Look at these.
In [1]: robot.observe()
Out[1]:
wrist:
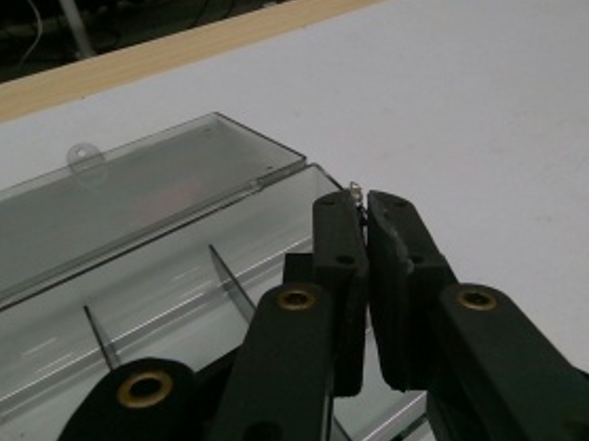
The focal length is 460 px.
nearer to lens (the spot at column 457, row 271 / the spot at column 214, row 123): The spot at column 457, row 271.
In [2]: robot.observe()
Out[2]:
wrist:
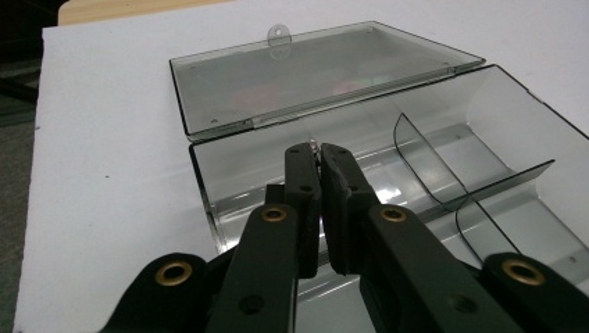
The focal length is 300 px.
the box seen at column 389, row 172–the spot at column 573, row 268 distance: 10.4 cm.
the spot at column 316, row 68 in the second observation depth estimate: 23.5 cm.
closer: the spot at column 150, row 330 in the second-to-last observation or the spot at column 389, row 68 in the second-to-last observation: The spot at column 150, row 330 in the second-to-last observation.
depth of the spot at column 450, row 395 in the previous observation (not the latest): 7.2 cm.
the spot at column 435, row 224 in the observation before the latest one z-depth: 25.5 cm.
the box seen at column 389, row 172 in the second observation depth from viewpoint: 18.5 cm.
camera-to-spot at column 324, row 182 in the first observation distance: 22.4 cm.
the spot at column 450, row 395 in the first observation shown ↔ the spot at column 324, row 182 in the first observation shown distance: 16.0 cm.
